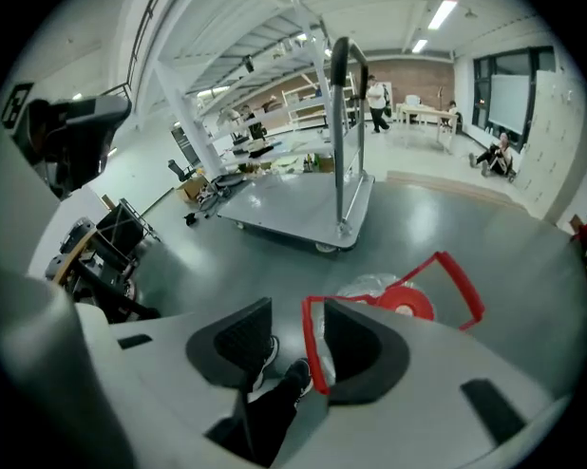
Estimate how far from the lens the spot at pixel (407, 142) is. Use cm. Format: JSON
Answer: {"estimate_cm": 225.1}
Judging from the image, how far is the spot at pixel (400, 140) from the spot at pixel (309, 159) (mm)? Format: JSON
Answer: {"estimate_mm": 2612}
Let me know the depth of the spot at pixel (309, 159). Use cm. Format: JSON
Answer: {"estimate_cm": 173.8}
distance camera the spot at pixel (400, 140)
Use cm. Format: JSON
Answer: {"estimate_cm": 244.3}
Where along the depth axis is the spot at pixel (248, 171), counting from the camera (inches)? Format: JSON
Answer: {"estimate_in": 89.7}
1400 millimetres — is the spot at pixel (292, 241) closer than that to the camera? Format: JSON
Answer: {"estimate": true}
